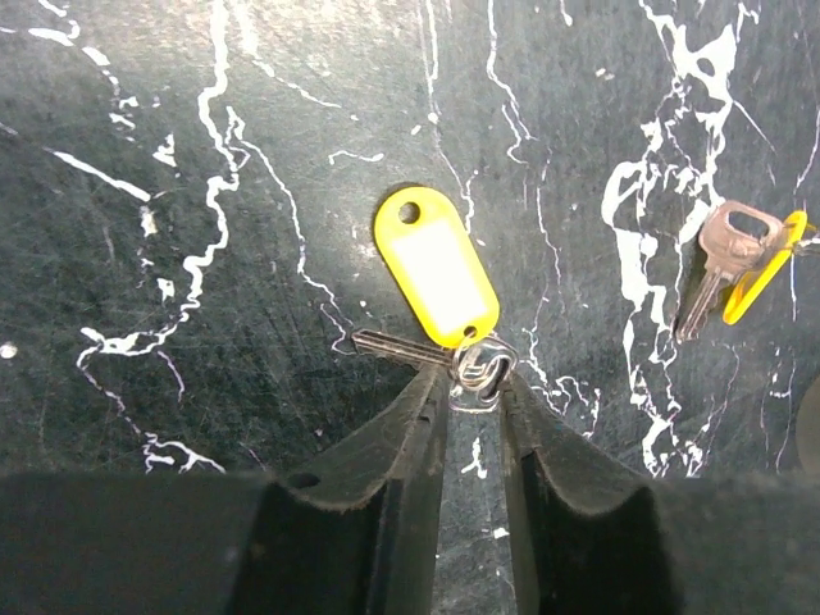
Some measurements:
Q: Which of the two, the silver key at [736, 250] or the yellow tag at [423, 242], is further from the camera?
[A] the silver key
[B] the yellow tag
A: A
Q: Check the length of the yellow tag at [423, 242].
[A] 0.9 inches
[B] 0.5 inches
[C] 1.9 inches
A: C
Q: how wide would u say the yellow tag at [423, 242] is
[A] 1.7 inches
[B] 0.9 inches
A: B
